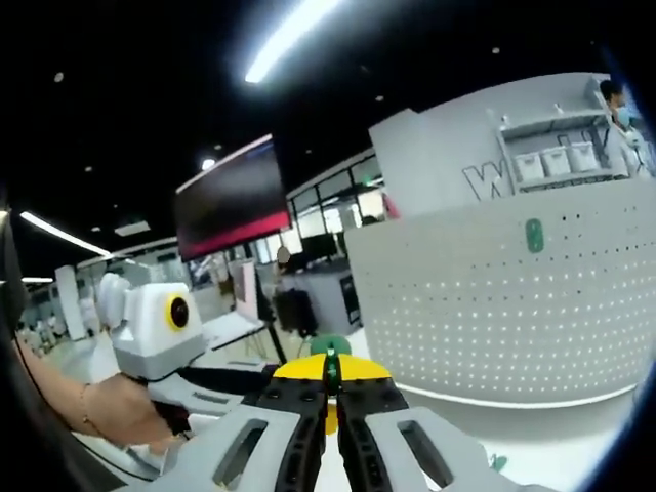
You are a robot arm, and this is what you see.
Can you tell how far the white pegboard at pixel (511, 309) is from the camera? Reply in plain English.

About 22.9 centimetres.

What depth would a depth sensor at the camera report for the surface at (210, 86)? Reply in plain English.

Depth: 134.4 centimetres.

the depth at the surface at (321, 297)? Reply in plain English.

It's 267.4 centimetres away.

